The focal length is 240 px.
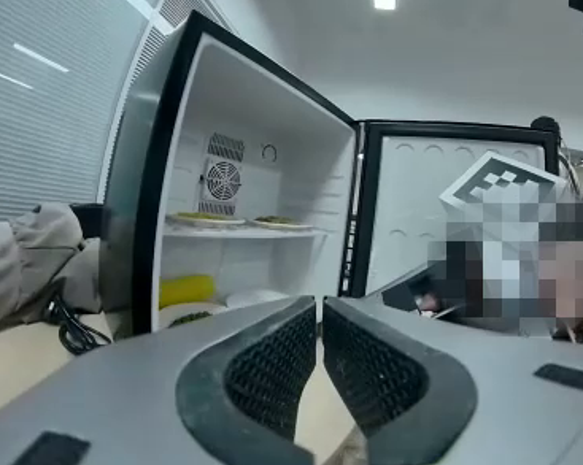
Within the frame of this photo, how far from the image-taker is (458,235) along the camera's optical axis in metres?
0.12

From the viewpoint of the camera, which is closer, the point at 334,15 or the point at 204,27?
the point at 204,27

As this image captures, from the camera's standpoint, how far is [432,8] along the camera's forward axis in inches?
66.49

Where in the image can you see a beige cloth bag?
(15, 267)

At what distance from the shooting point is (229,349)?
0.248 ft

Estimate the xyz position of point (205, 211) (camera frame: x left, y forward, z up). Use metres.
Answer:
(0.178, 0.491, 0.039)

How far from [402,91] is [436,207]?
2.67 metres

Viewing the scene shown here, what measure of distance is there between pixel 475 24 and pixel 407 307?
364.5 cm

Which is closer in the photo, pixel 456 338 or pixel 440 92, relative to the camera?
pixel 456 338

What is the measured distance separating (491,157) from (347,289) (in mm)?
418

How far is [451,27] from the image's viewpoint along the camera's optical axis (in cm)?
189.4

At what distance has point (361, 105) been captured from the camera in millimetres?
2529

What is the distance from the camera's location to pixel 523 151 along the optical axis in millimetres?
324

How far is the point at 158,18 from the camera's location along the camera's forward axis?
0.98 meters

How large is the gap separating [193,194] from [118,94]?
1068mm

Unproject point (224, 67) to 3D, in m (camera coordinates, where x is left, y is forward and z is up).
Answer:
(0.097, 0.272, 0.218)

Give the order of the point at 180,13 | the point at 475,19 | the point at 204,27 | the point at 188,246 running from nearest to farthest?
the point at 204,27 < the point at 188,246 < the point at 180,13 < the point at 475,19

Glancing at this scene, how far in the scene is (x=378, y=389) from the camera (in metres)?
0.08
